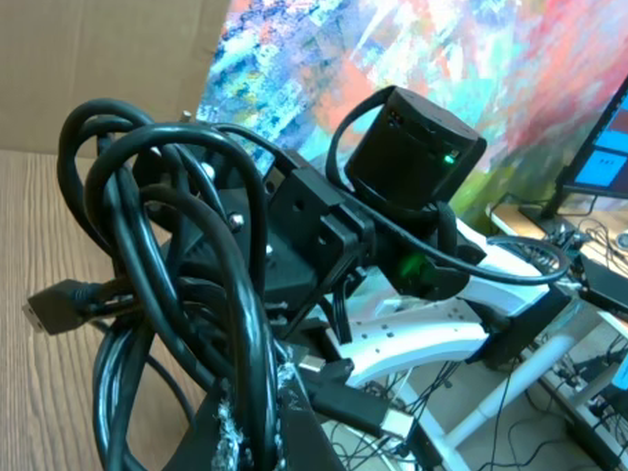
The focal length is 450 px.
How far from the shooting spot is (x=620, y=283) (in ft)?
4.00

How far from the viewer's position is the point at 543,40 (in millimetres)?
1092

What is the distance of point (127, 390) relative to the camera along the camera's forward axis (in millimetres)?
127

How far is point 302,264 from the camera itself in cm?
21.0

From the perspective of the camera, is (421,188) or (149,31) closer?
(421,188)

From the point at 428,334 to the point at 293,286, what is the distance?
318mm

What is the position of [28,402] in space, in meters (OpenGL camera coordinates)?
(-0.284, -0.167, -0.415)

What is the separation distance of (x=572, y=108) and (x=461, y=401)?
45.65 inches

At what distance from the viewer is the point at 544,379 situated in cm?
230.1

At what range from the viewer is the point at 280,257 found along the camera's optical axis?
0.21 m

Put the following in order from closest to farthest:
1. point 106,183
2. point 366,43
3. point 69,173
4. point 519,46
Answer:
point 106,183 → point 69,173 → point 366,43 → point 519,46

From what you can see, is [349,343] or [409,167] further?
[349,343]

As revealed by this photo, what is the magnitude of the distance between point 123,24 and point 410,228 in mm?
590

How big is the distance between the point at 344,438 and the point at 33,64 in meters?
1.44

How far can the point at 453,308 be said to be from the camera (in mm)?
521

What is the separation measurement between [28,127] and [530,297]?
2.481 ft

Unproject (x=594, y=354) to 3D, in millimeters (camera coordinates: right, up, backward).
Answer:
(1457, -623, -2494)

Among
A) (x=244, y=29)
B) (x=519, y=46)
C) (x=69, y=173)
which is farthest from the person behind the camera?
(x=519, y=46)

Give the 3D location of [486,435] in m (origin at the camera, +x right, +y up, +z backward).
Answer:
(0.674, -0.789, -1.831)

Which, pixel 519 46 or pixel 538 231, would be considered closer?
pixel 519 46

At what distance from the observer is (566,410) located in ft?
7.13

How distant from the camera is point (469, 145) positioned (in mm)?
270
